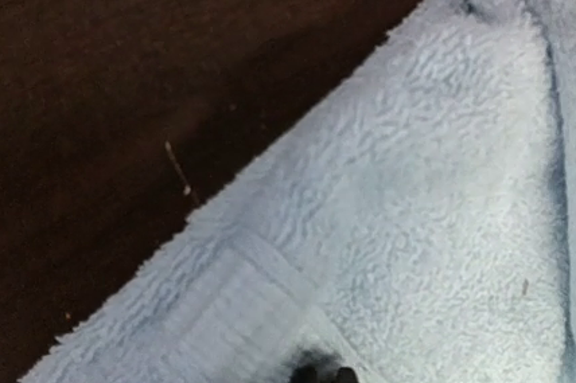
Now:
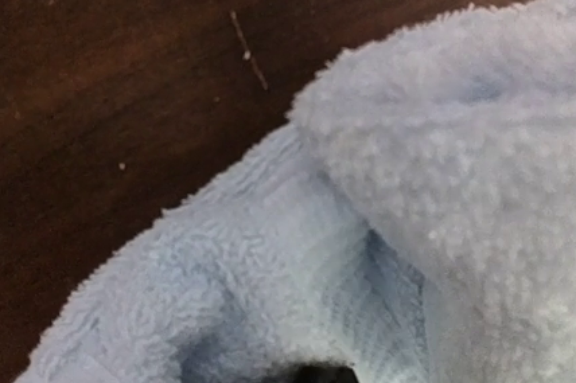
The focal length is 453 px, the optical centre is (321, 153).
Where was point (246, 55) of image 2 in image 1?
[186, 190]
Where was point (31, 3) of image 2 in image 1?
out of view
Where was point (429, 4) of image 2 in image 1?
hidden
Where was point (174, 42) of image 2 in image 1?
[103, 187]
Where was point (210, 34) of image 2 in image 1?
[143, 172]
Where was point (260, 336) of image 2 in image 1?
out of view
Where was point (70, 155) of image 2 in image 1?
[16, 309]
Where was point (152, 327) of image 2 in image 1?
out of view
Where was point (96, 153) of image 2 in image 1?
[40, 307]
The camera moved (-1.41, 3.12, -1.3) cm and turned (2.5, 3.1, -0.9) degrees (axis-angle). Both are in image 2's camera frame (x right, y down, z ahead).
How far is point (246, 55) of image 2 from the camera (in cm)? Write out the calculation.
Match in image 1: (186, 190)
Lens distortion: small
Without the rotation = (186, 190) rotated by (-2.5, -3.1, 0.9) degrees = (157, 208)
Parallax in y = 208 - 55 = 153 px
Pixels from centre = 208 - 153 = 55 px
Depth = (focal length · move down - pixels from centre · move ahead) / parallax = (453 · 3.12 - 55 · (-1.3)) / 153 = (1413.36 - (-71.5)) / 153 = 1484.86 / 153 = 9.7 cm
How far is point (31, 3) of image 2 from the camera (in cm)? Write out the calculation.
Match in image 1: out of view, so can't triangulate
Depth ≈ 7.1 cm
